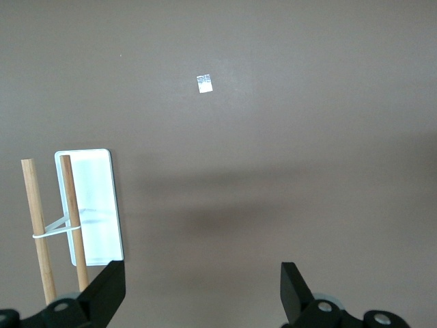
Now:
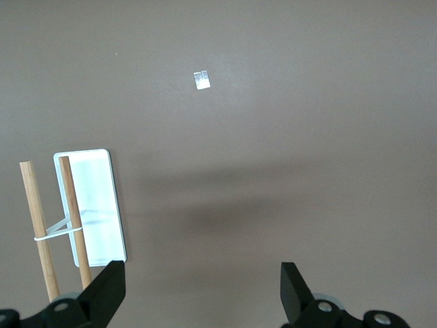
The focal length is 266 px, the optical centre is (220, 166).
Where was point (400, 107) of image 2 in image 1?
[400, 117]
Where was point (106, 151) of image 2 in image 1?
[107, 151]
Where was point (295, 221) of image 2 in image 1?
[293, 227]
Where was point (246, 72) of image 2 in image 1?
[248, 77]
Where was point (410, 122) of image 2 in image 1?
[409, 132]
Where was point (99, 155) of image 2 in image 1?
[100, 155]
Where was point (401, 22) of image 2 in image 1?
[403, 33]
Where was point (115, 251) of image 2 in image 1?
[113, 251]
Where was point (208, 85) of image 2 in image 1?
[211, 89]
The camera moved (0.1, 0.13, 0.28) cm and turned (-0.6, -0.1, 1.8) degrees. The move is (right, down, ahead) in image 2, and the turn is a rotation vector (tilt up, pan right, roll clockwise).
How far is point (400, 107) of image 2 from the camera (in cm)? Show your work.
In image 1: (400, 117)
Lens distortion: small
Corrected for the turn = (400, 117) rotated by (0.6, 0.1, -1.8) degrees = (399, 108)
Shift in x = 399 - 400 = -1 px, too small to triangulate
Depth ≈ 48.9 cm
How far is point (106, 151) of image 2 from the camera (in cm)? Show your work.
In image 1: (107, 151)
Lens distortion: small
Corrected for the turn = (107, 151) rotated by (0.6, 0.1, -1.8) degrees = (107, 152)
Shift in x = 107 - 106 = 1 px, too small to triangulate
Depth ≈ 50.4 cm
